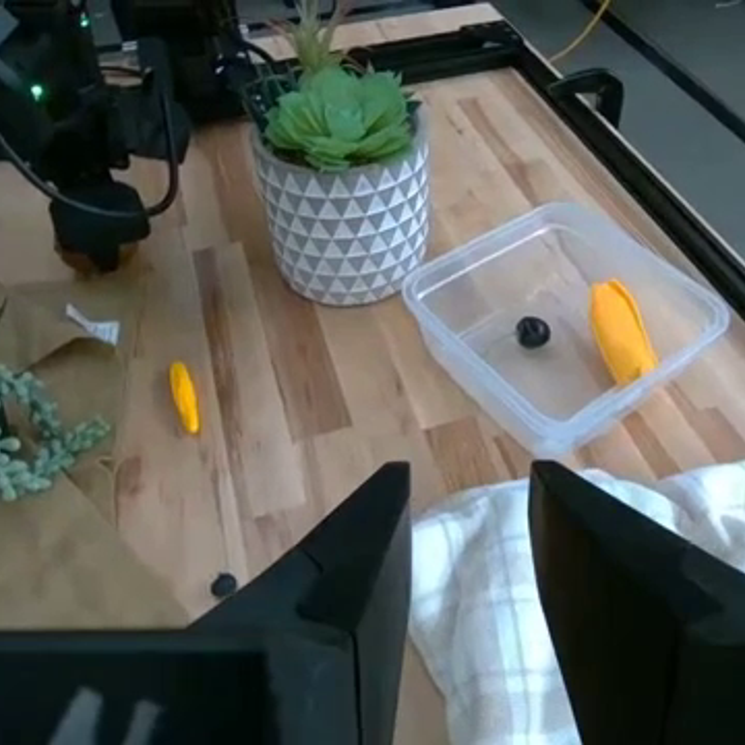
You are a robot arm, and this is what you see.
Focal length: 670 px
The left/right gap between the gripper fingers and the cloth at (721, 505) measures 16.9cm to the right.
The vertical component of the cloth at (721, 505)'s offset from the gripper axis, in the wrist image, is 15.5cm down.
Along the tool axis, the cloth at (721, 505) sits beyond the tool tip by 24.4cm.
